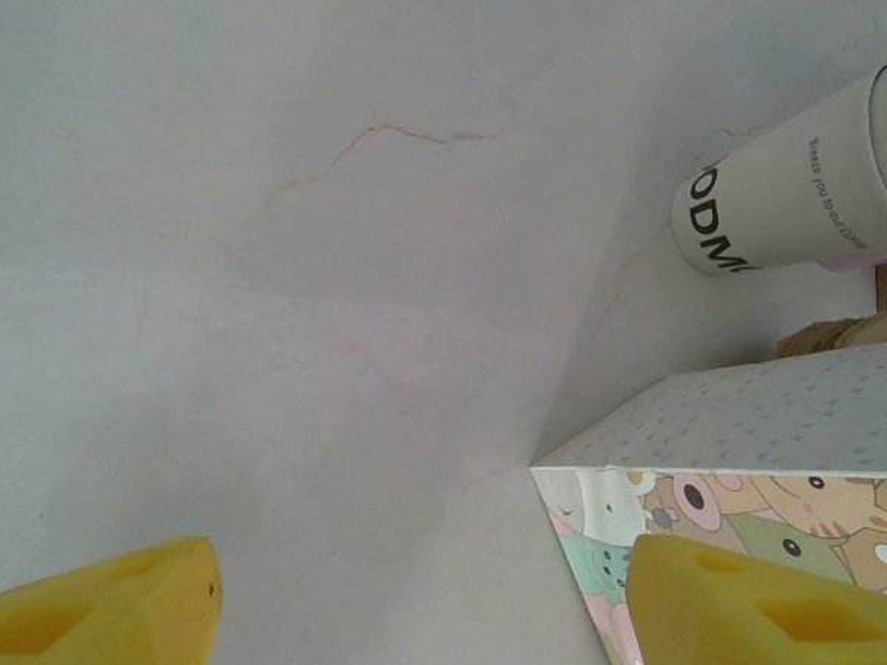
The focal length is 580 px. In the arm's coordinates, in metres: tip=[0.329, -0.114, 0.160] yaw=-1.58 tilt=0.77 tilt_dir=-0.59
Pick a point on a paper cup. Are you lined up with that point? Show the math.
Paper cup: at (795, 197)
Spot straight below the gripper: (247, 501)
Gap right in the image ≈ 0.235 m
Gap up in the image ≈ 0.133 m
Image right, in the arm's axes = (cos(yaw), sin(yaw)) = (cos(-1.58), sin(-1.58)) = (-0.009, -1.000)
Image up, in the arm's axes = (-sin(yaw), cos(yaw)) = (1.000, -0.009)
Move = gap right · image right + gap up · image up = 0.235 · (-0.009, -1.000) + 0.133 · (1.000, -0.009) = (0.131, -0.236) m
Goal = tip + move = (0.329, -0.114) + (0.131, -0.236) = (0.460, -0.350) m
Length of the move = √(0.131² + (-0.236)²) = 0.270 m
Lined up (within 0.02 m)? 0.270 ≥ 0.02, so no
